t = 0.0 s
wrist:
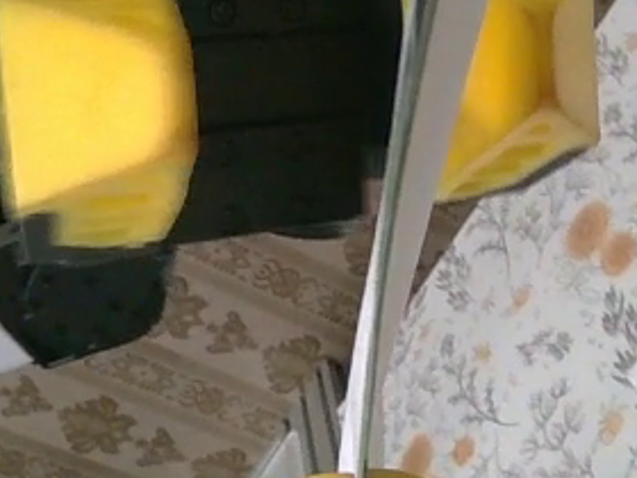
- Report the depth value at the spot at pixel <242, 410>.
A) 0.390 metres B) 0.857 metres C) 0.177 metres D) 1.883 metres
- B)
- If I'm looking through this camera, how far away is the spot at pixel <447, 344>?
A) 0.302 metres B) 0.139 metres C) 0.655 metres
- C)
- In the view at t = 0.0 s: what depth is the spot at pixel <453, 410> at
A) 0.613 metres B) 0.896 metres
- A)
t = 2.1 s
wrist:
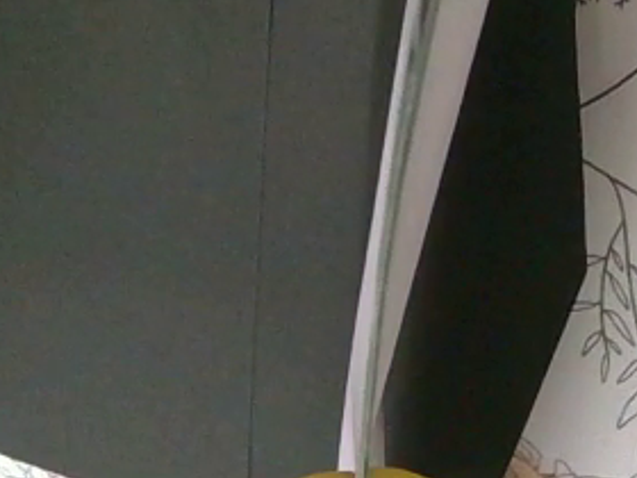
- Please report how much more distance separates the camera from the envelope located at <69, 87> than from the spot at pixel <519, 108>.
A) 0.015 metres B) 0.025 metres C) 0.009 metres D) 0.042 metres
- D)
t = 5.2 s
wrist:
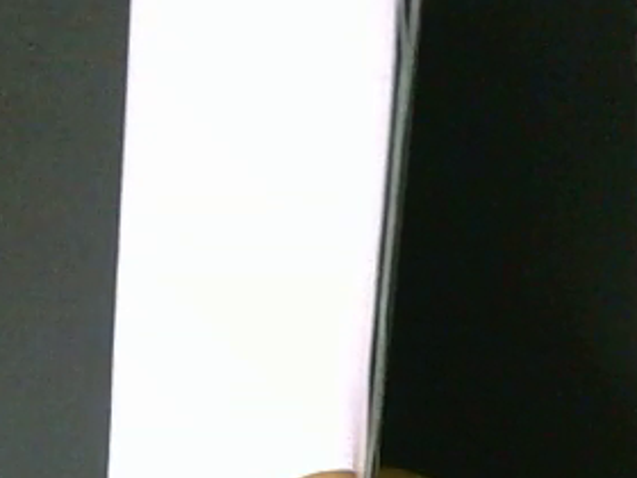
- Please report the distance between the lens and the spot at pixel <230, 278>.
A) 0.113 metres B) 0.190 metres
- A)
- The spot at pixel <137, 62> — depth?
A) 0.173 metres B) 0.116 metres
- B)
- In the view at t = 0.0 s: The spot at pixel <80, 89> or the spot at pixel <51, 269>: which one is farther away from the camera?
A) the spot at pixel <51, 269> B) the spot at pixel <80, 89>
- A)
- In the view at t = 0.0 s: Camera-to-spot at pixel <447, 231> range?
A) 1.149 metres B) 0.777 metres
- B)
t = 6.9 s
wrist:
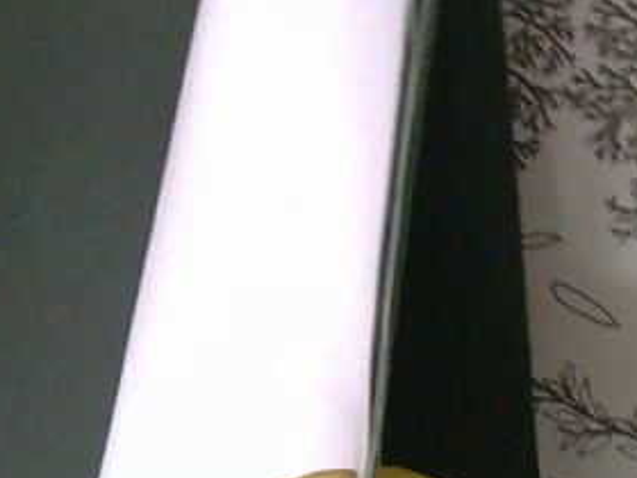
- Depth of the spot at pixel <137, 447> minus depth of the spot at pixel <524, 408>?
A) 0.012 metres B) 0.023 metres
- B)
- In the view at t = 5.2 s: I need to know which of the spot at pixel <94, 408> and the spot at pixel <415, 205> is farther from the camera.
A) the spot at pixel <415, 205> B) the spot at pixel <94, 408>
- B)
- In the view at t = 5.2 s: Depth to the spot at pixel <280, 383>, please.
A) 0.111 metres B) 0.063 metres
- A)
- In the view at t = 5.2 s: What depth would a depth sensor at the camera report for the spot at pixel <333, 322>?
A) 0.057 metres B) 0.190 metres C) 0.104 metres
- C)
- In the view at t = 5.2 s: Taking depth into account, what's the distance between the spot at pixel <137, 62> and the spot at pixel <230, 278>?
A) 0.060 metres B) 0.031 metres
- B)
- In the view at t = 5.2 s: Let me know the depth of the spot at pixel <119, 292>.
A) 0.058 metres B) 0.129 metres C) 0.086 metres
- B)
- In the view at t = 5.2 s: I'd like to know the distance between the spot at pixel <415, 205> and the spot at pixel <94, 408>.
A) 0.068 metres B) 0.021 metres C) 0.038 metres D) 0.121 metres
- A)
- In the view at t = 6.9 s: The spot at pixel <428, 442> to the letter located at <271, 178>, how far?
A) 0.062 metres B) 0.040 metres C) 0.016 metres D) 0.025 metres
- B)
